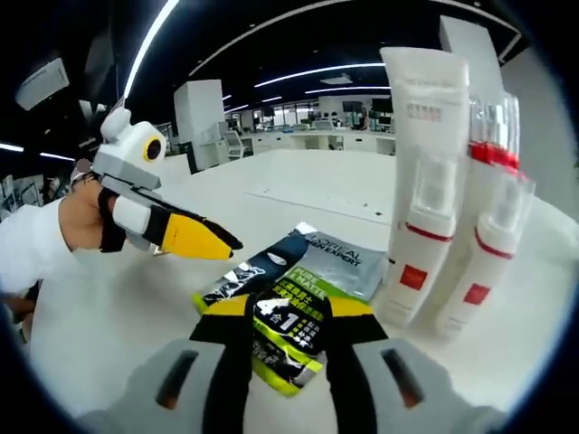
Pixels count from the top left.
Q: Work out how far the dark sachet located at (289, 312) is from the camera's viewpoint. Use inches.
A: That's 5.2 inches.
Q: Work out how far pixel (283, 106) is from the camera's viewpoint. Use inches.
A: That's 181.1 inches.
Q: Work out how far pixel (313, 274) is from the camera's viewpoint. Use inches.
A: That's 6.5 inches.
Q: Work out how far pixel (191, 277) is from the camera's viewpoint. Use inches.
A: That's 7.0 inches.
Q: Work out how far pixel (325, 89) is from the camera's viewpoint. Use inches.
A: That's 170.7 inches.
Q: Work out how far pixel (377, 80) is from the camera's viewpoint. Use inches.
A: That's 151.2 inches.
